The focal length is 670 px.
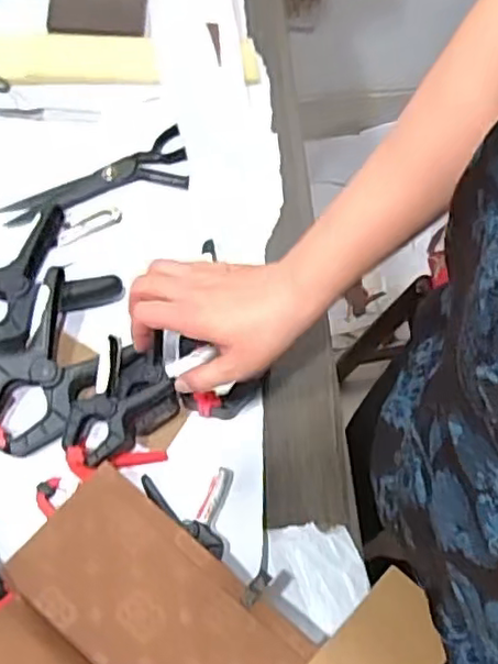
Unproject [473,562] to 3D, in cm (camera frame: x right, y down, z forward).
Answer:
(12.0, 12.4, 34.5)

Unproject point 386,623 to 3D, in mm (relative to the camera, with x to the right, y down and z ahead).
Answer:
(111, 236, 509)

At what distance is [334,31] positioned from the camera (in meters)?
1.60

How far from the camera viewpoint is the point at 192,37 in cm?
82.5

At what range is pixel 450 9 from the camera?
160.5 centimetres

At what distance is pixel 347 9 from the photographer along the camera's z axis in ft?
5.10

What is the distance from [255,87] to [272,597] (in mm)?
561

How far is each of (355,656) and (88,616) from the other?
21.7 centimetres

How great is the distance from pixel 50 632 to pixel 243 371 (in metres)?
0.26

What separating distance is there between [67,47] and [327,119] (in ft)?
3.66

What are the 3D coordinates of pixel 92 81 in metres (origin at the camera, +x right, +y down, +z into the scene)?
(-0.174, -0.264, 0.793)

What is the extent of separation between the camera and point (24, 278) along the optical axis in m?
0.65

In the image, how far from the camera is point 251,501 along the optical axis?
2.036 ft

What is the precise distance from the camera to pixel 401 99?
1.82 metres

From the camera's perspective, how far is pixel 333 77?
1705mm

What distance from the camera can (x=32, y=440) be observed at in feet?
1.96
